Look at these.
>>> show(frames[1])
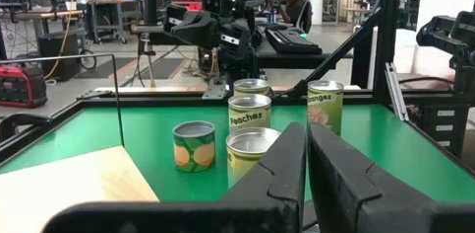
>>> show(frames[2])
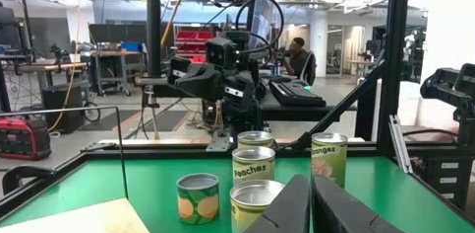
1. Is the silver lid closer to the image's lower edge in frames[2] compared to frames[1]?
yes
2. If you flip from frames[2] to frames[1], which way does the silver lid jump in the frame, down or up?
up
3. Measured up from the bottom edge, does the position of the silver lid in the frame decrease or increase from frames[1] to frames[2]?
decrease
